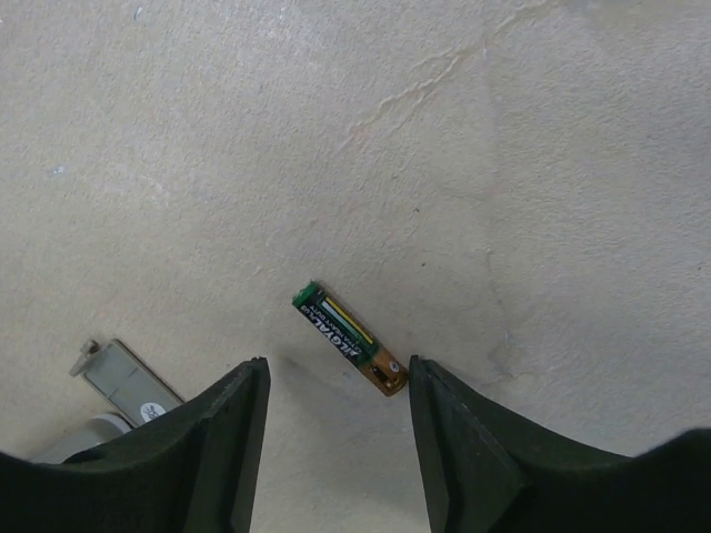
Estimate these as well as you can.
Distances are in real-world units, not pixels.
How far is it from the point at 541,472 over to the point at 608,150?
~9.9 centimeters
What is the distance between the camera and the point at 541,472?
~5.5 centimeters
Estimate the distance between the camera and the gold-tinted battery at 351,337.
~15.1 centimeters
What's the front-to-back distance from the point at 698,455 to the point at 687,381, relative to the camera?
~10.5 centimeters
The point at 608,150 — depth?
~12.5 centimeters
